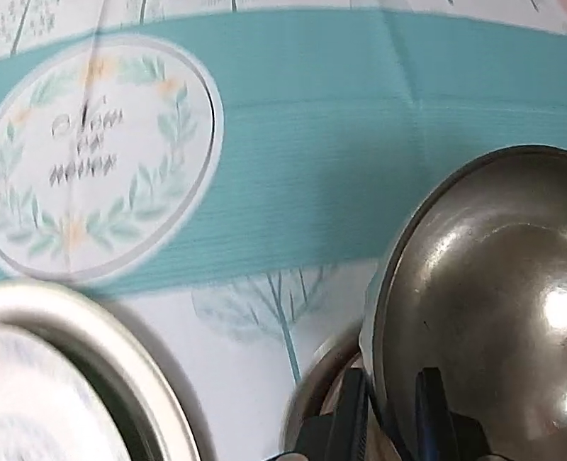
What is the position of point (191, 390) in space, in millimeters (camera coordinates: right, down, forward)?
(-57, 89, 237)

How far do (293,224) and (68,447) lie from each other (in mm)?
194

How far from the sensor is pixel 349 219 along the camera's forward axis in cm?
28.0

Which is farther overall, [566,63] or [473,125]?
[566,63]

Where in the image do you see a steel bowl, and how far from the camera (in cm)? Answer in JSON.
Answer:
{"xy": [518, 303], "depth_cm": 12.9}

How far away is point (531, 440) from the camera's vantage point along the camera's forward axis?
118mm

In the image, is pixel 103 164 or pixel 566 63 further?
pixel 566 63

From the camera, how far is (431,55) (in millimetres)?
339

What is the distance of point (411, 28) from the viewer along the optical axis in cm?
34.9

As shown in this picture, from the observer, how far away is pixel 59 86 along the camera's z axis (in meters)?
0.31

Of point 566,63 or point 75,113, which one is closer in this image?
point 75,113

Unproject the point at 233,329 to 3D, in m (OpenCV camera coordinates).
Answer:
(-0.030, 0.057, 0.251)

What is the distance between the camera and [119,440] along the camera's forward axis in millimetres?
190

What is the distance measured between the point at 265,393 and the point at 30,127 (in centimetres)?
26.1

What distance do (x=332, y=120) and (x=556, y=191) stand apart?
0.20 meters

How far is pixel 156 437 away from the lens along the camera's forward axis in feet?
0.69

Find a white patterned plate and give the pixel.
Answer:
(21, 430)

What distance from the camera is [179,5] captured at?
0.34m

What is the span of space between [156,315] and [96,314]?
0.125 feet
